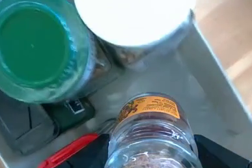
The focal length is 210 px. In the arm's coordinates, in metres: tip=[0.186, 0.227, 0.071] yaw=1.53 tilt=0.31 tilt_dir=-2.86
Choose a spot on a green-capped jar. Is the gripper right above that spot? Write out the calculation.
Green-capped jar: at (30, 43)
Spot straight below the gripper: (150, 143)
Gap right in the image: about -0.046 m
Gap up in the image: about 0.046 m
Image right, in the arm's axes = (cos(yaw), sin(yaw)) = (cos(1.53), sin(1.53)) = (0.041, 0.999)
Image up, in the arm's axes = (-sin(yaw), cos(yaw)) = (-0.999, 0.041)
Move = gap right * image right + gap up * image up = -0.046 * (0.041, 0.999) + 0.046 * (-0.999, 0.041) = (-0.048, -0.044) m
Goal = tip + move = (0.186, 0.227) + (-0.048, -0.044) = (0.138, 0.183) m
Distance to move = sqrt((-0.048)^2 + (-0.044)^2) = 0.065 m
Lined up (within 0.02 m)? 0.065 >= 0.02, so no
